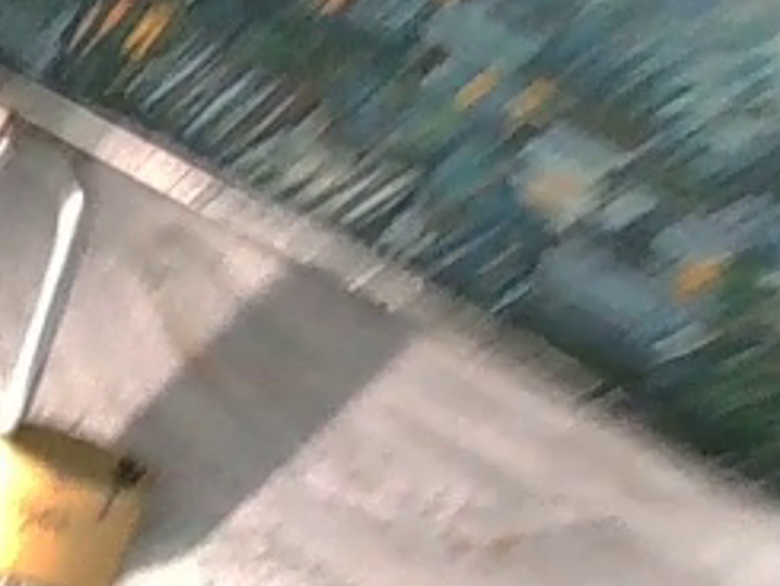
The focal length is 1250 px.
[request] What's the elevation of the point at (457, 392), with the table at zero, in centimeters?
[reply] 0.0
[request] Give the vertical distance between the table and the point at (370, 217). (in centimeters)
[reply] 8.5
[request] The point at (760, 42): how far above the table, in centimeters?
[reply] 8.7
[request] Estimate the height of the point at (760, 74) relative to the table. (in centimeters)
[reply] 8.7
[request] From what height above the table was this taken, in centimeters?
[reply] 21.5
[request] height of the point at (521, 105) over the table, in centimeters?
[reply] 8.6
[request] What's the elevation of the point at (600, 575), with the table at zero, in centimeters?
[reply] 0.0
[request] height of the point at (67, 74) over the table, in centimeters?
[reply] 8.5
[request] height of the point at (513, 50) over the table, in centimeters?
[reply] 8.6
